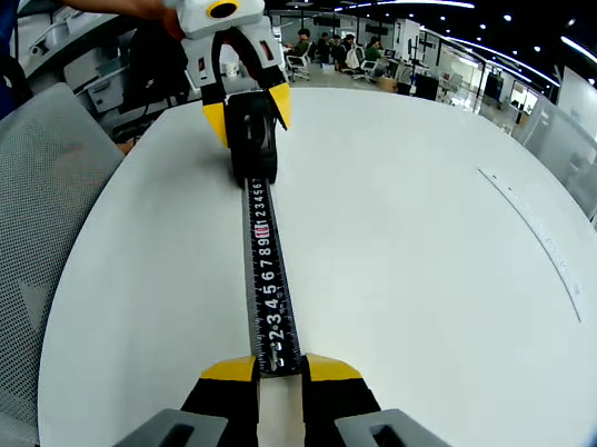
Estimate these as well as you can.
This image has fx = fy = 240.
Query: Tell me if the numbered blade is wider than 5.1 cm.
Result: nope
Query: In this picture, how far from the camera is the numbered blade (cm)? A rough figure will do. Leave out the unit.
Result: 12
